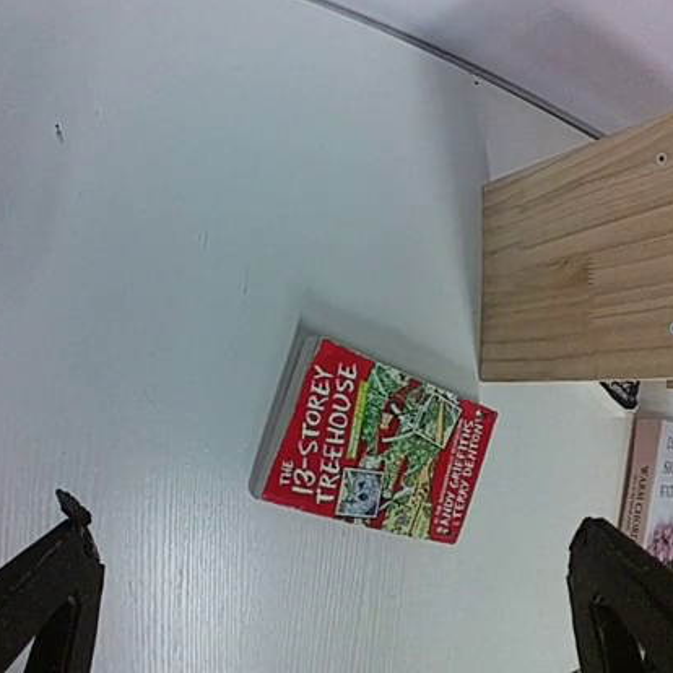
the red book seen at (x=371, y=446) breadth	12.7 cm
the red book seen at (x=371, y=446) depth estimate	42.4 cm
